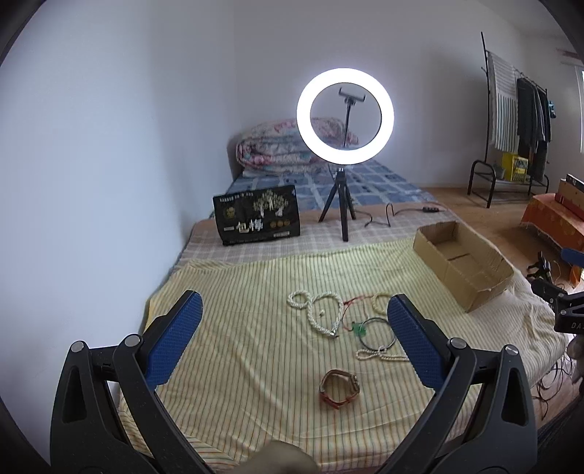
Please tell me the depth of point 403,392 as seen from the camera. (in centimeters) 23.8 centimeters.
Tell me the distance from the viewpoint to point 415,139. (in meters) 1.707 meters.
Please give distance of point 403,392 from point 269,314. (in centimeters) 28.0 centimeters.
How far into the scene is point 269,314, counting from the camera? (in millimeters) 406 millimeters.
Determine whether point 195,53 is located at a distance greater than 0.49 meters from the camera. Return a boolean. True
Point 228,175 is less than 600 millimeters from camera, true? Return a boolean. False
